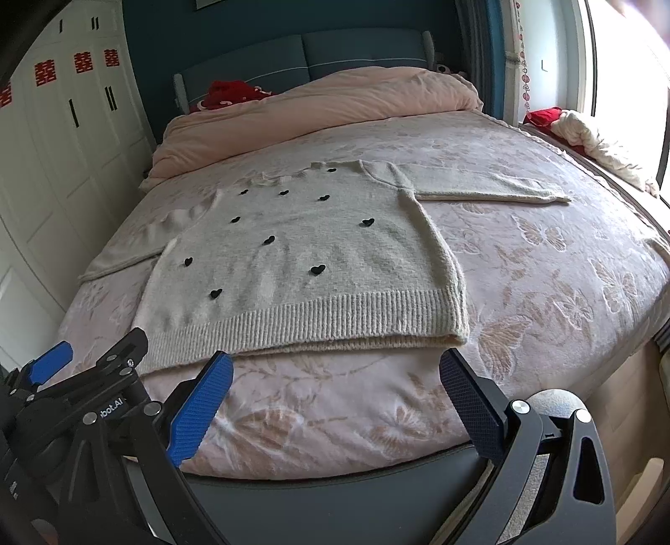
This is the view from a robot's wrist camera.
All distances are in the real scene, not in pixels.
distance the point at (411,89) and the point at (405,207)
113.5 cm or so.

Tell me which of the point at (382,367) and the point at (507,141) sits nearer to the lens.
The point at (382,367) is in front.

Which of the point at (176,365) or the point at (124,232) is the shorter distance from the camera?
Pretty sure it's the point at (176,365).

